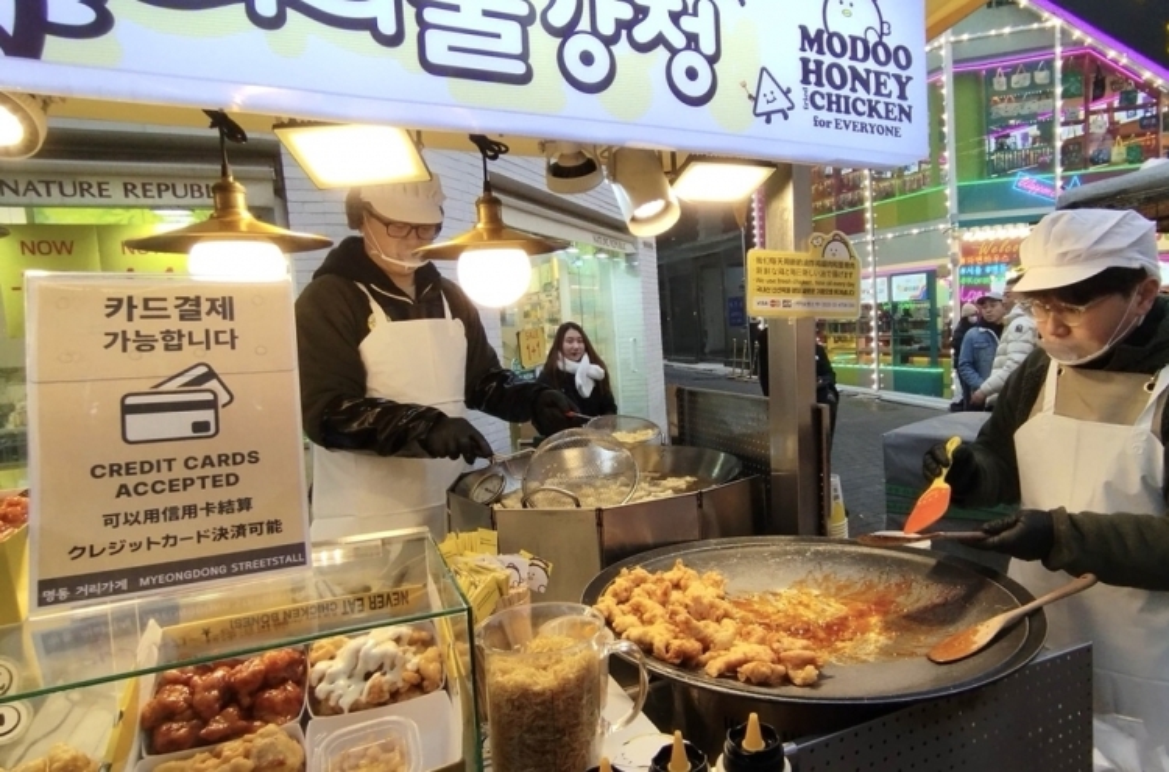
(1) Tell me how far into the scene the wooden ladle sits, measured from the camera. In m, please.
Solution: 1.25 meters
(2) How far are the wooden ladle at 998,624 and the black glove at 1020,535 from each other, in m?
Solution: 0.25 meters
